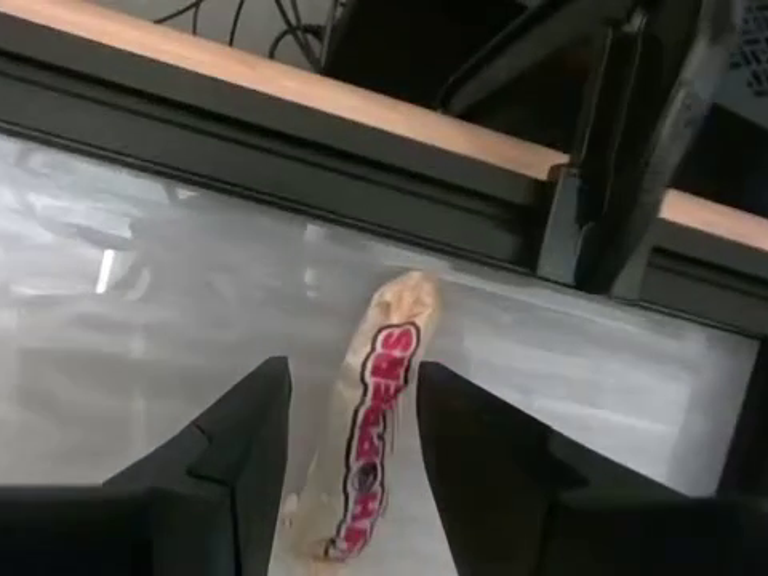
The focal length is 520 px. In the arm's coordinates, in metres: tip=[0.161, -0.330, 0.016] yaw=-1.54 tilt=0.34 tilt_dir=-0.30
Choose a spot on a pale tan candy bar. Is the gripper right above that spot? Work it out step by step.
Pale tan candy bar: pixel (367, 432)
Where the gripper would land: (343, 363)
Offset right in the image ≈ 0.005 m
Offset up in the image ≈ -0.016 m
Image right, in the arm's axes = (cos(yaw), sin(yaw)) = (cos(-1.54), sin(-1.54)) = (0.031, -1.000)
Image up, in the arm's axes = (-sin(yaw), cos(yaw)) = (1.000, 0.031)
Move = offset right × image right + offset up × image up = 0.005 × (0.031, -1.000) + (-0.016) × (1.000, 0.031) = (-0.016, -0.005) m
Goal = tip + move = (0.161, -0.330) + (-0.016, -0.005) = (0.145, -0.335) m
Distance to move = √((-0.016)² + (-0.005)²) = 0.017 m
Lined up (within 0.02 m)? 0.017 < 0.02, so yes
